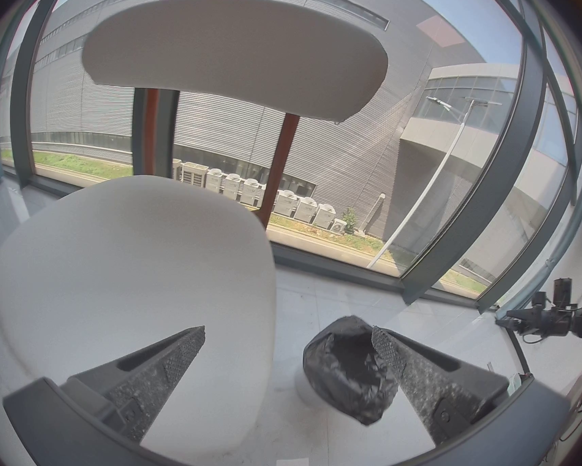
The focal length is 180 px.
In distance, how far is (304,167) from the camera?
674mm

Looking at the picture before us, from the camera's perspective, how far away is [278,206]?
0.77m

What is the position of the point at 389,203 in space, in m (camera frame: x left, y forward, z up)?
(-0.459, 0.761, 0.140)

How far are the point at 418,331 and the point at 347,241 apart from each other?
0.68 metres

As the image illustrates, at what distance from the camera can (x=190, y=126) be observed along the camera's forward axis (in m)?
0.56

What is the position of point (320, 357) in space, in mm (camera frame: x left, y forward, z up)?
(-66, 322, -263)

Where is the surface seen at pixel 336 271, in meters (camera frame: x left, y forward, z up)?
(-0.233, 0.868, -0.191)

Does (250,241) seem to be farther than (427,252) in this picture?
No

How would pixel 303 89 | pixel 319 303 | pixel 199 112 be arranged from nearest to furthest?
pixel 303 89 → pixel 199 112 → pixel 319 303

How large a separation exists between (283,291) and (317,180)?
48.1cm

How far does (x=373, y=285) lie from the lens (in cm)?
93.4

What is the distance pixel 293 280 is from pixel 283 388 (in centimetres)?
45.0

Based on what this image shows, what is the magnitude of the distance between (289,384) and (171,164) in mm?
928

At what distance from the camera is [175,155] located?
61.2cm

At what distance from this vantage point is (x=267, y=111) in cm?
55.9

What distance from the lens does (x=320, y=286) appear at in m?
0.82

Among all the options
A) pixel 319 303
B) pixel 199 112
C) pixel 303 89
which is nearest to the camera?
pixel 303 89

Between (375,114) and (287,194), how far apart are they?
1.539 ft

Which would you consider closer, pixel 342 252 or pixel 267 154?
pixel 267 154

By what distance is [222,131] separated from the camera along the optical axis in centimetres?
58.5

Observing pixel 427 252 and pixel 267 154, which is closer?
pixel 267 154

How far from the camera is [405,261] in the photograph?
967 millimetres

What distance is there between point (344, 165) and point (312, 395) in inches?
32.61
